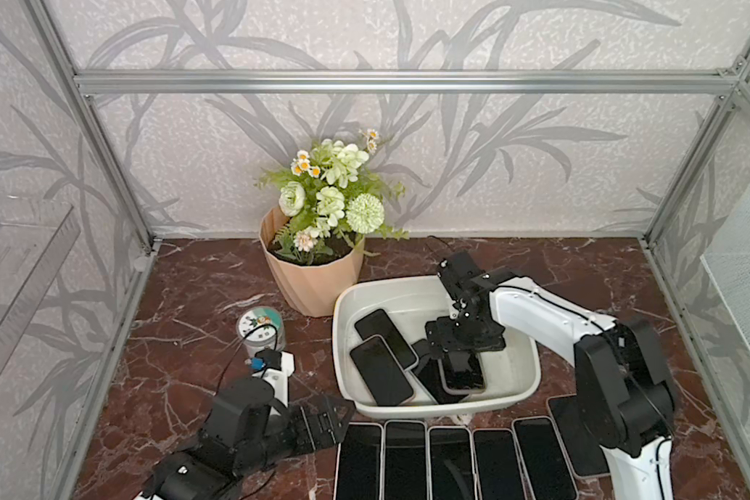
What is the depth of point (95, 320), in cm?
107.5
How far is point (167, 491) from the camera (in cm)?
55.0
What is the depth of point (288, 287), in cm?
99.4
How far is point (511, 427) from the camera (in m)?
0.931
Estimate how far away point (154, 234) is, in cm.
125.5
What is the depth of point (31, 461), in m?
0.870
